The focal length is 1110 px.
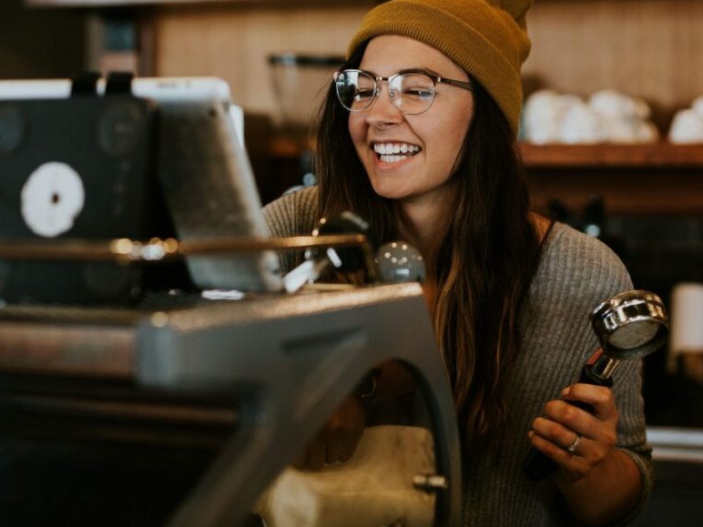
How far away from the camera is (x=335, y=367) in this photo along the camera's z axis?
0.83 m

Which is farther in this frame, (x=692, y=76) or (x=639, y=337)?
(x=692, y=76)

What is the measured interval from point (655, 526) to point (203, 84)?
1.90m

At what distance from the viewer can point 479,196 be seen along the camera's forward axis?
1.65 metres

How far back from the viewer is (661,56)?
2.88m

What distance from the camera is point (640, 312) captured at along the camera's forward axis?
3.57ft

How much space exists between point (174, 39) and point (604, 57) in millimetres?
1289

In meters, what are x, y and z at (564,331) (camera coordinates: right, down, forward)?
(0.31, 0.10, 1.62)

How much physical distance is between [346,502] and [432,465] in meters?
0.13

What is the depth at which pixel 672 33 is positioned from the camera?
2867 mm

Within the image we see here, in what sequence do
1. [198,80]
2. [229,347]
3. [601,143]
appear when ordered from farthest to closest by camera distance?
1. [601,143]
2. [198,80]
3. [229,347]

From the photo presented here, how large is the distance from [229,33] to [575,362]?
201 centimetres

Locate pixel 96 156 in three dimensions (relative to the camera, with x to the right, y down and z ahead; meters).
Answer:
(-0.21, -0.09, 0.91)

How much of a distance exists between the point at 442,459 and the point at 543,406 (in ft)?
1.88

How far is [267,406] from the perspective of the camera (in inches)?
29.3

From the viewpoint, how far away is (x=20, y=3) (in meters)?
4.66

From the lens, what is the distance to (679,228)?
9.50 ft

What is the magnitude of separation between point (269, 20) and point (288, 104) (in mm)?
273

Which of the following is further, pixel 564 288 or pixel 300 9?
pixel 300 9

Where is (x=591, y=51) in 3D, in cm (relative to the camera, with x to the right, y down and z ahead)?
(65, -57, 294)

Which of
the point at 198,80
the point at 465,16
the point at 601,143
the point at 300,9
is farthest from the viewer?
the point at 300,9

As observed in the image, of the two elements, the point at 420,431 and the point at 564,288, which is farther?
the point at 564,288

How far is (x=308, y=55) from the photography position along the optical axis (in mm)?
3158
